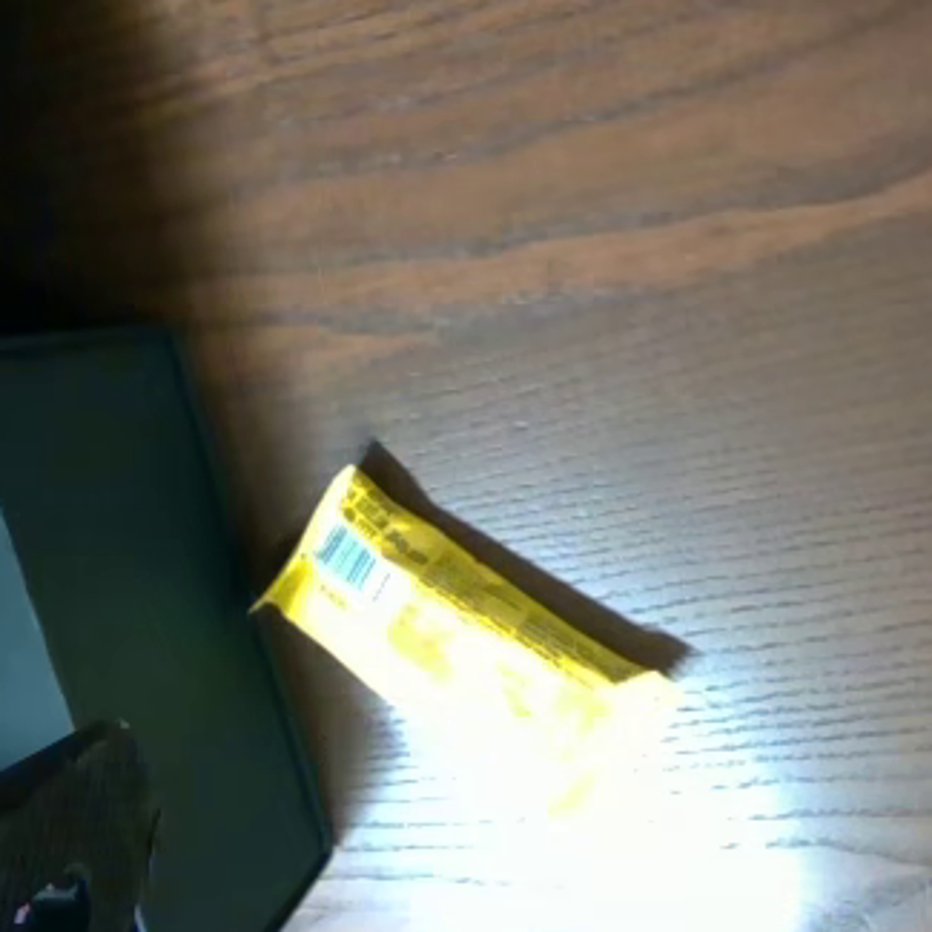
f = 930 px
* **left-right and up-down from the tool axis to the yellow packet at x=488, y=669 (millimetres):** left: 28, down: 94
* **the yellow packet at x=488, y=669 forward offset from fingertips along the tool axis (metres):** 0.141
